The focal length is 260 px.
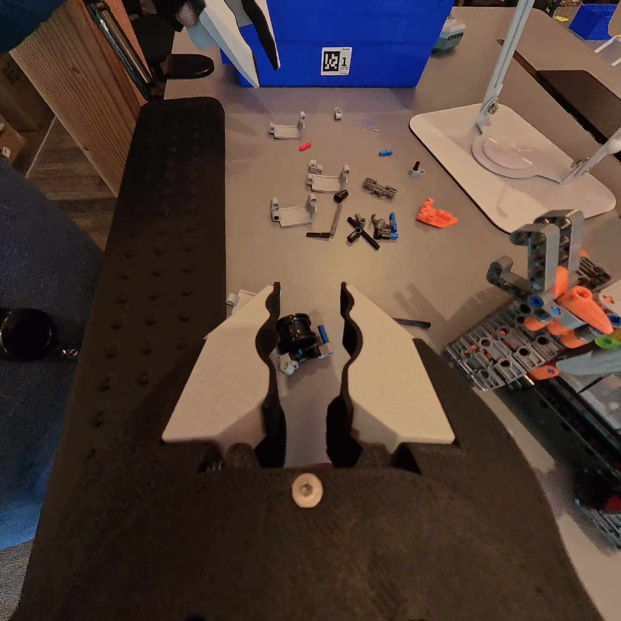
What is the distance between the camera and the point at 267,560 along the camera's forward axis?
41mm

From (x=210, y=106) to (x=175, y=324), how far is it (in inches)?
11.34

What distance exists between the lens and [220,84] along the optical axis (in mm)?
375

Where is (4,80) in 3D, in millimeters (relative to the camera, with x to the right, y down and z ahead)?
(-2084, -1567, 1774)

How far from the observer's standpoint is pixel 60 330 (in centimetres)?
18.6

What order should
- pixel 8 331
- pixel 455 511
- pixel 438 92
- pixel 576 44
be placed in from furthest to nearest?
1. pixel 576 44
2. pixel 438 92
3. pixel 8 331
4. pixel 455 511

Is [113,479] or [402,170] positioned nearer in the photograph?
[113,479]

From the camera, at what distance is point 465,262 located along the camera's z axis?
0.839 ft

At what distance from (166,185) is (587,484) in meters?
0.407

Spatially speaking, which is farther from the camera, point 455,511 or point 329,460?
point 329,460

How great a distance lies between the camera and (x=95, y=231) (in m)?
1.576

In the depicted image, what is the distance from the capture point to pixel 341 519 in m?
0.046

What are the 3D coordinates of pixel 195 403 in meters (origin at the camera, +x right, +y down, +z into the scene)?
(-0.031, 0.025, 0.070)

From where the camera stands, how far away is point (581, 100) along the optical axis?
40.4cm

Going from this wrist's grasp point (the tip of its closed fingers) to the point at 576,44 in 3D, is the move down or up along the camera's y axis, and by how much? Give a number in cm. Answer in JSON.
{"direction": "up", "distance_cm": 49.3}

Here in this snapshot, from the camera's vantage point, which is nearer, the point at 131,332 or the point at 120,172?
the point at 131,332

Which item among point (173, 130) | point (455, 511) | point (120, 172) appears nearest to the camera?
point (455, 511)

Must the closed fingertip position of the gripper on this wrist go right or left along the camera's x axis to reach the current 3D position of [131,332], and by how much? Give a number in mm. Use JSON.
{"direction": "left", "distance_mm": 128}

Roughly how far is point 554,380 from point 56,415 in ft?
1.108

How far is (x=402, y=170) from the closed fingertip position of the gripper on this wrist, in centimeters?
24.7

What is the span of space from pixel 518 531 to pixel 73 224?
1.094ft

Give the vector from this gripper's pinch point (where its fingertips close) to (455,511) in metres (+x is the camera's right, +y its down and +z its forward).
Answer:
(0.026, 0.051, -0.106)

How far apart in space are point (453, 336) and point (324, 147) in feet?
0.883

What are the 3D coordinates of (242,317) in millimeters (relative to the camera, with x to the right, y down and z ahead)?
(-27, 3, 103)

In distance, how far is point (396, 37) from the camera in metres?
0.338

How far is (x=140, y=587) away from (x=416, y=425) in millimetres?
60

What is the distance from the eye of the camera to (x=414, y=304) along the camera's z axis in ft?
0.763
